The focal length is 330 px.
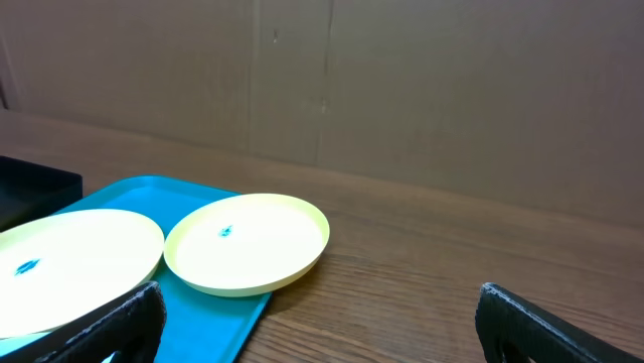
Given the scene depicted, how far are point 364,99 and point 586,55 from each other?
12.87 inches

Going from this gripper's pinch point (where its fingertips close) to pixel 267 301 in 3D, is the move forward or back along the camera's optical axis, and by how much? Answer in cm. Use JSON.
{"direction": "forward", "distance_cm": 22.2}

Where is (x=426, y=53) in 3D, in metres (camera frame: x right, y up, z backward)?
(0.172, 0.203, -0.524)

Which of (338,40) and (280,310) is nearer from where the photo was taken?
(280,310)

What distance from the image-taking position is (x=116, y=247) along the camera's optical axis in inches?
14.70

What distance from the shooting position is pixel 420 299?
1.142ft

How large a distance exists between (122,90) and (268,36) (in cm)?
37.3

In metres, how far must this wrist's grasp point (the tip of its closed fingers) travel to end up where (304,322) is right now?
0.238

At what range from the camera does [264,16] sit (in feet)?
1.872

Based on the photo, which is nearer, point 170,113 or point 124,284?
point 124,284

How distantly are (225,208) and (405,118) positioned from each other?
33.9cm

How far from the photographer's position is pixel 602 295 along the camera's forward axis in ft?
1.235

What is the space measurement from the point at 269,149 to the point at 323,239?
0.338m

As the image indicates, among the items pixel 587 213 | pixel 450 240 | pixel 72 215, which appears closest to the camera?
pixel 72 215

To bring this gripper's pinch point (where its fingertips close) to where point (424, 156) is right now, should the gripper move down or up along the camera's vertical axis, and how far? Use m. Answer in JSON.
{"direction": "up", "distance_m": 0.077}

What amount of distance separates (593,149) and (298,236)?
0.483m

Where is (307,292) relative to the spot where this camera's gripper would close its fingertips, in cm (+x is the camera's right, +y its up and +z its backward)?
(-1.2, -8.4, -25.0)

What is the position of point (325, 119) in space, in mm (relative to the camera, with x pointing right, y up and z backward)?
(12, 113, -612)

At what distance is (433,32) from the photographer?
0.510m

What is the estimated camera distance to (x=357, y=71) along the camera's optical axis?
0.563 metres

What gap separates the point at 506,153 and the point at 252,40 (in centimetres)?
48.8

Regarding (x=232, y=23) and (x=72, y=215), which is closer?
(x=72, y=215)

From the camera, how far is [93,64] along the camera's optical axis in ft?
2.335

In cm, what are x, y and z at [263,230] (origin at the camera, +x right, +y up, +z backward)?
(-7.2, -6.4, -42.1)

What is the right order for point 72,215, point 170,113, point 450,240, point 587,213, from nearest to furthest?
point 72,215 < point 450,240 < point 587,213 < point 170,113

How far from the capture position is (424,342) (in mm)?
300

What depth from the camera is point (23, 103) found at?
821 millimetres
